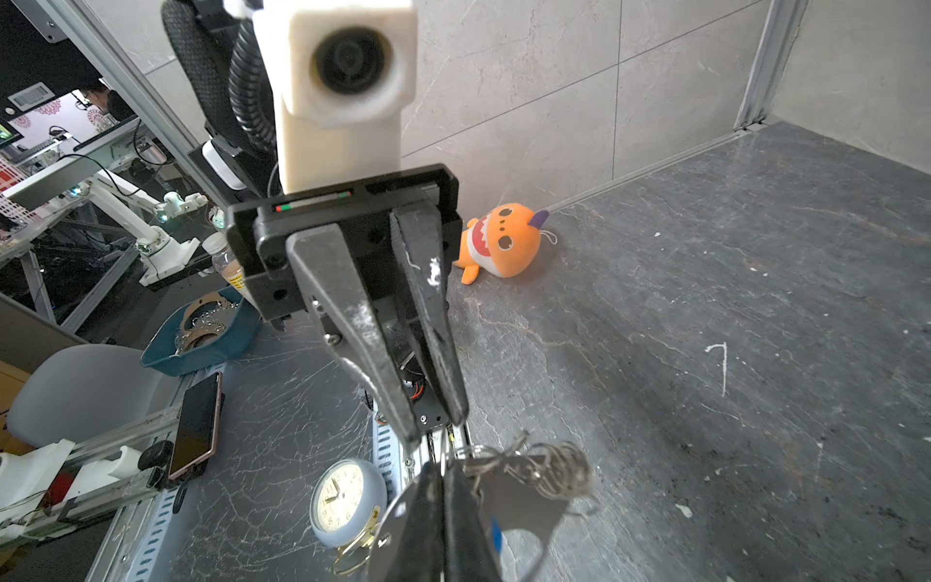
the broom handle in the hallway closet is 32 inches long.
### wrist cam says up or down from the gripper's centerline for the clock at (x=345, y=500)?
Down.

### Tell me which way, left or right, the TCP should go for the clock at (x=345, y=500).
Left.

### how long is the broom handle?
32 inches

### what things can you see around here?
an orange shark toy, a round clock, a phone, a teal bin, a grey chair and a robot gripper

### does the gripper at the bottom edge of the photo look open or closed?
it looks closed, with its dark fingers together.

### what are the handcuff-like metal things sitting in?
they're in a blue-green bin.

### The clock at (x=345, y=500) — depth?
37.6 cm.

